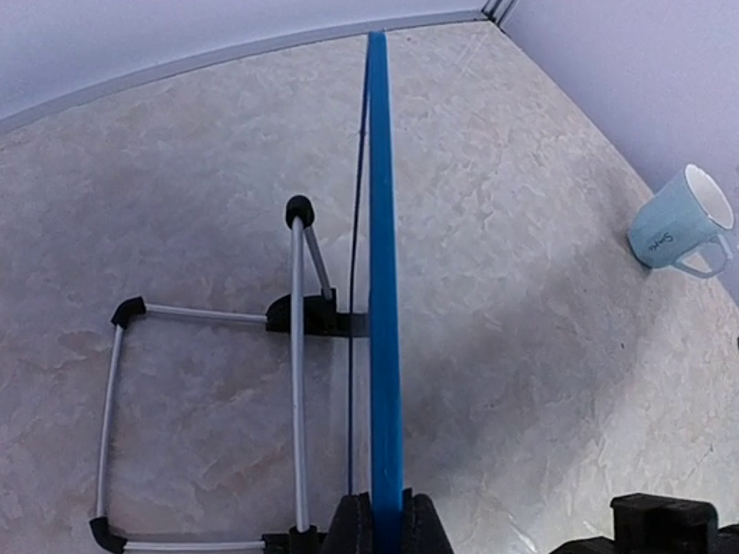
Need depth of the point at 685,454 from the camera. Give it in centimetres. 39.6 cm
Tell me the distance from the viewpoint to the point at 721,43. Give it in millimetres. 486 mm
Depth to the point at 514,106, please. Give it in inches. 22.1 in
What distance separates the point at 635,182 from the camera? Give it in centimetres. 59.0 cm
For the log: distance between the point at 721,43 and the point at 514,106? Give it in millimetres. 319 mm
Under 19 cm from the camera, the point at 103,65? nope
